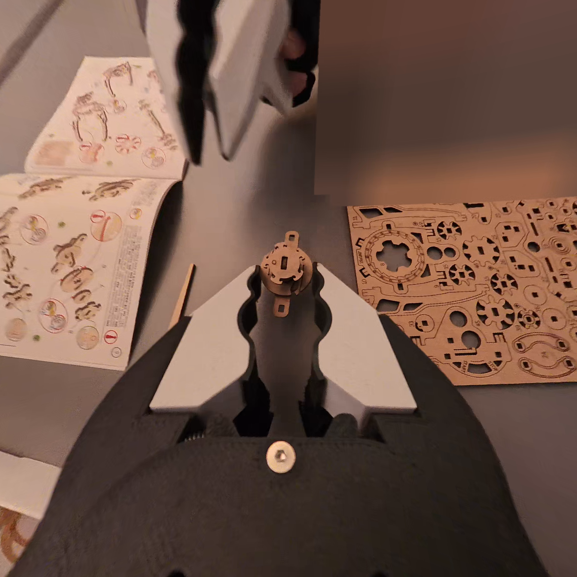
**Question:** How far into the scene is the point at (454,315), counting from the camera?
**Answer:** Roughly 154 millimetres

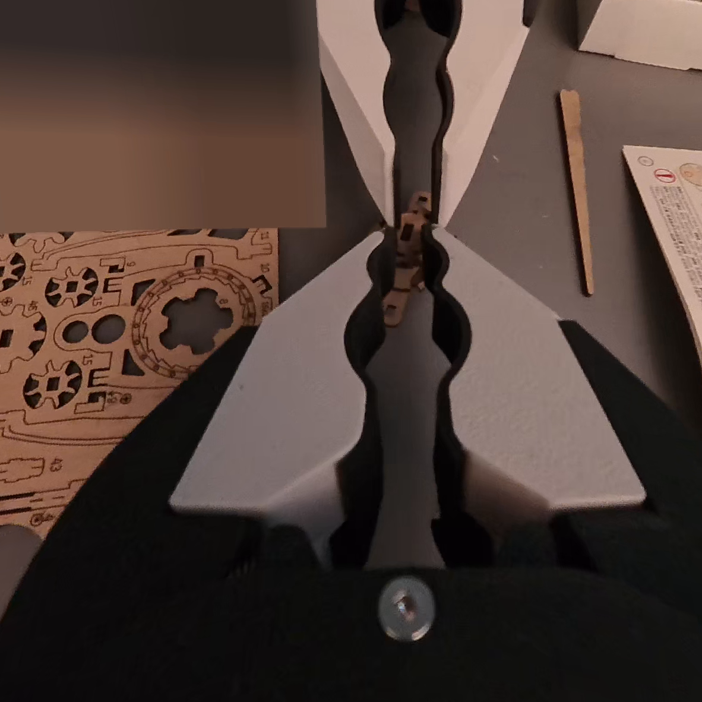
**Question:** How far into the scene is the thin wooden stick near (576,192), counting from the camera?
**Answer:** Roughly 178 millimetres

